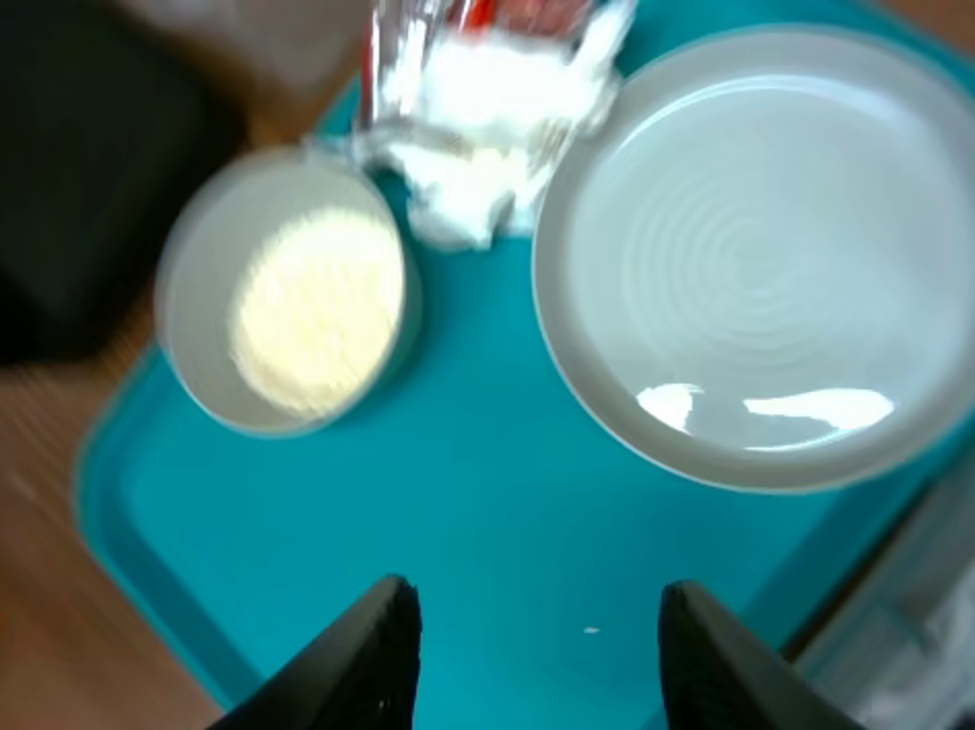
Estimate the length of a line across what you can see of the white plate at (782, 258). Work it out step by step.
Real span ≈ 18.8 cm
Edge pixels: (631, 446), (944, 77)
Span in pixels = √((944 - 631)² + (446 - 77)²) = 484 px
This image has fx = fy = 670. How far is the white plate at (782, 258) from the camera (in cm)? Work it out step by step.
Distance = focal length × real span / span in pixels = 670 × 18.8 / 484 = 26.0 cm
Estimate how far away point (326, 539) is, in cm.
31.7
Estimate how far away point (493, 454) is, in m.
0.300
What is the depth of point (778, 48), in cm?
27.4
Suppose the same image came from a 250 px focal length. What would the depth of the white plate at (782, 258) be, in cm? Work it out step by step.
Distance = focal length × real span / span in pixels = 250 × 18.8 / 484 = 9.7 cm
